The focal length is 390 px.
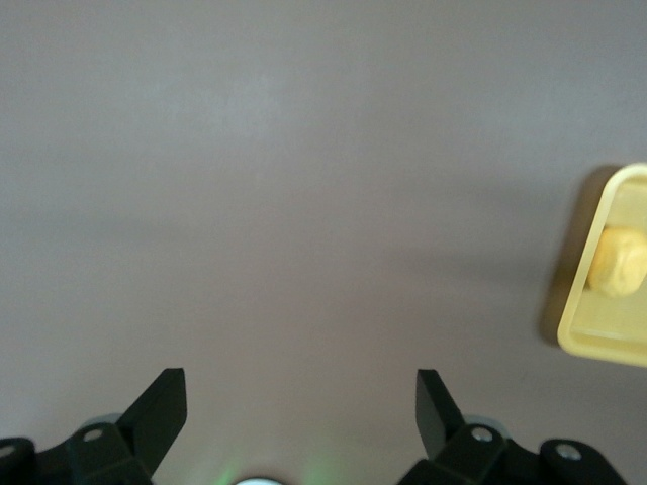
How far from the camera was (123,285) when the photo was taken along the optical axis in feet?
1.971

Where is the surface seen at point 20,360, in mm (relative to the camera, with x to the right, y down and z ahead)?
(-520, 193, 660)

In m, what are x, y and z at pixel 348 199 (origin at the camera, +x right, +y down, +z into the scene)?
(0.029, -0.064, 0.529)

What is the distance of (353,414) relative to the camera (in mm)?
613

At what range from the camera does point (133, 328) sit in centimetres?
61.9

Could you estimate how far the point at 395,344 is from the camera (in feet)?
1.889

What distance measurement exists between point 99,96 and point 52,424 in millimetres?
573

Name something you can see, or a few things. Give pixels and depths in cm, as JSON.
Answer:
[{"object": "potato", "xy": [619, 261], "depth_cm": 47.9}]

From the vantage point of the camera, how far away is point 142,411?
118mm

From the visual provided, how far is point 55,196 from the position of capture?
1.892ft

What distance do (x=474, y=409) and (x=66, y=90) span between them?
0.744 m

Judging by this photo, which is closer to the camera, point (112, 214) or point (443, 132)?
point (443, 132)

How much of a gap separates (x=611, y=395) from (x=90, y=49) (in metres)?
0.866

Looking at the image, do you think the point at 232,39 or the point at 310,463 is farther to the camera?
the point at 310,463

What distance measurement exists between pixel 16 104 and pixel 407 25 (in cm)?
54.4

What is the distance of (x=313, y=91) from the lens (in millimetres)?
499

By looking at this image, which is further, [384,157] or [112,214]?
[112,214]

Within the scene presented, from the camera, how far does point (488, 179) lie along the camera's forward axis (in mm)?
504
